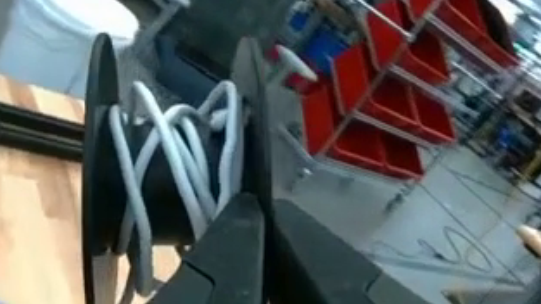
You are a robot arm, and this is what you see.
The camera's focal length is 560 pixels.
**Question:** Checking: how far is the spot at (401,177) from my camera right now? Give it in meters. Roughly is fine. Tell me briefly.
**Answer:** Its depth is about 3.9 metres.

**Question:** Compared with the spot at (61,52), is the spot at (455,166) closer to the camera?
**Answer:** No

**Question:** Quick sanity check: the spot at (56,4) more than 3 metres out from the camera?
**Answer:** No

